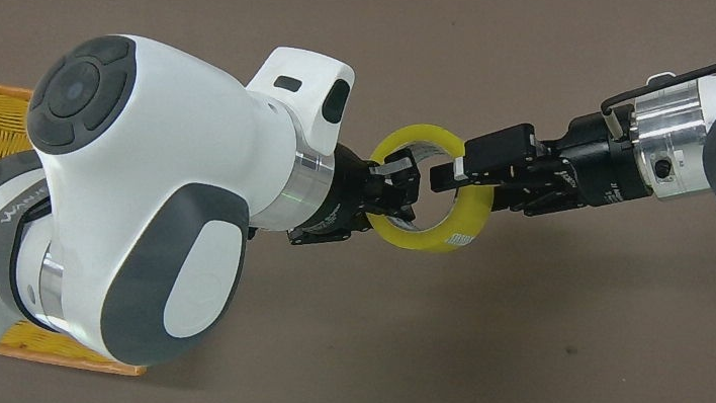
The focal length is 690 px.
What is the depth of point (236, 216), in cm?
39.8
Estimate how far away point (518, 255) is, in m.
0.847
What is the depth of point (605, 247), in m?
0.847
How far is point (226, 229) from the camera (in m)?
0.391
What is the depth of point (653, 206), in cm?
85.1
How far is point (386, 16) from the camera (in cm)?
87.5
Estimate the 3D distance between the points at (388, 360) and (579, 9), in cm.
49.7
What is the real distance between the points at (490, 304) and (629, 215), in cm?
20.2
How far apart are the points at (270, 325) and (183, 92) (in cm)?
52.9
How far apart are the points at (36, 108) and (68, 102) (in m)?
0.022
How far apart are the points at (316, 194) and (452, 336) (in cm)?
41.6
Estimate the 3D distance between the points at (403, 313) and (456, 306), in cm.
6.6
